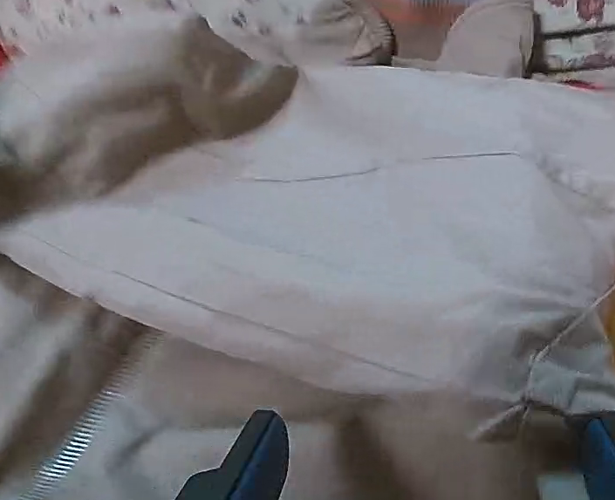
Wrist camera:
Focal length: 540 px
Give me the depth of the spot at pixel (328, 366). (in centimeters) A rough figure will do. 16 centimeters
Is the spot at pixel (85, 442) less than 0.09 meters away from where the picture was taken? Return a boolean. false
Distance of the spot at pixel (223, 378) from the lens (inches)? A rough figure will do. 7 inches
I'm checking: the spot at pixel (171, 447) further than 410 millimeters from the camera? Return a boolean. false
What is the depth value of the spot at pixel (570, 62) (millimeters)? 309 millimeters
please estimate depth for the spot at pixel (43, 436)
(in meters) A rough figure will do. 0.18 meters
